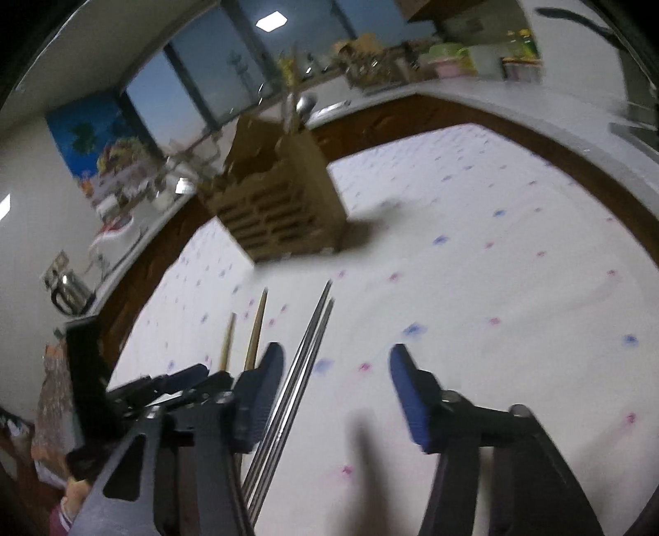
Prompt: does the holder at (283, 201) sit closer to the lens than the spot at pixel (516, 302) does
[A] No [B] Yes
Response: A

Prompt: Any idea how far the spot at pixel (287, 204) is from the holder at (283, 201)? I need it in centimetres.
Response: 0.5 centimetres

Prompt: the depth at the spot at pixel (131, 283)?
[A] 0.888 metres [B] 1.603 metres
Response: A

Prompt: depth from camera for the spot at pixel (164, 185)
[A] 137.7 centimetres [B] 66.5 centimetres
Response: A

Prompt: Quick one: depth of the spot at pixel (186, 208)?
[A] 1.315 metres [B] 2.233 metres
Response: A

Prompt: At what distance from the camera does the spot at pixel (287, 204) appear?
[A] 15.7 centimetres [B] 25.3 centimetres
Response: B

